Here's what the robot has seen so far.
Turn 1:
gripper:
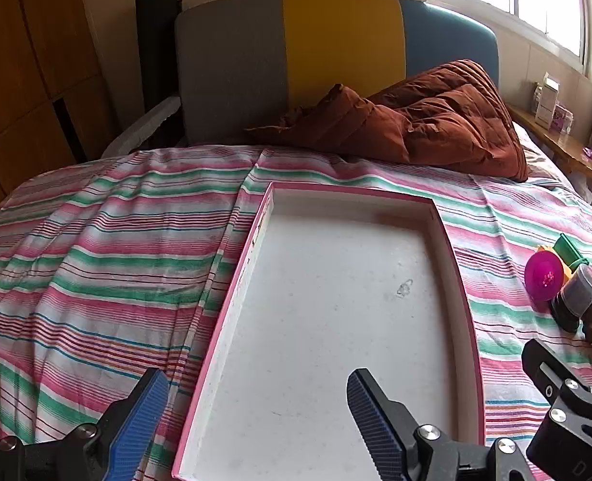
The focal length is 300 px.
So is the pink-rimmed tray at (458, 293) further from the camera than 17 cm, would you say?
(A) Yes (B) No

(A)

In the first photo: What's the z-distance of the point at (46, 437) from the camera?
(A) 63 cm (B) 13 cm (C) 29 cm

(B)

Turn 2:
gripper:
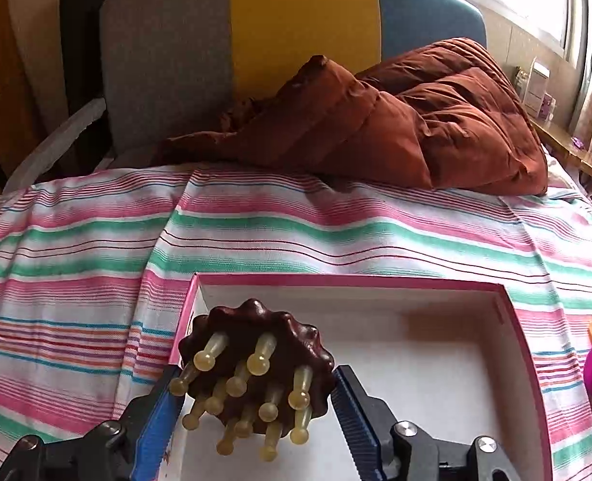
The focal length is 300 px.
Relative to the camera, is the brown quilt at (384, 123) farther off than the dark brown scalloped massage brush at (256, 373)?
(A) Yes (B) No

(A)

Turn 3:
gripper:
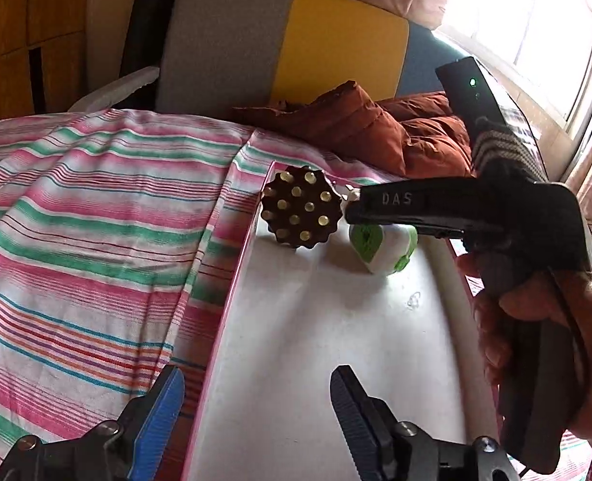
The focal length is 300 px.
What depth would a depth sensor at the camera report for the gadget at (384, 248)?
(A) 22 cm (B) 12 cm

(A)

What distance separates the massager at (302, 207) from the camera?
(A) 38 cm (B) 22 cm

(B)

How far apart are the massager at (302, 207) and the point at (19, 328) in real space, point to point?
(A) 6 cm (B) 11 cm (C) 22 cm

(C)

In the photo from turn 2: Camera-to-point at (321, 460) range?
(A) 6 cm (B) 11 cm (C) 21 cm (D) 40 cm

(B)

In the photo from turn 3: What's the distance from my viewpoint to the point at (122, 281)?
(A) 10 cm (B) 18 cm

(B)

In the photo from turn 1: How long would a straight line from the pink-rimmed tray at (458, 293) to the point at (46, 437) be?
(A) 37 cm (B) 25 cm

(A)

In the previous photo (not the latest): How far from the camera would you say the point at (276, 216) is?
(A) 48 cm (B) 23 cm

(B)

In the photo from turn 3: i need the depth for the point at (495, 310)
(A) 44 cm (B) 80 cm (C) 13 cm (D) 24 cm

(C)

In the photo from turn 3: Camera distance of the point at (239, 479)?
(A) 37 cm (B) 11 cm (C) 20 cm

(B)

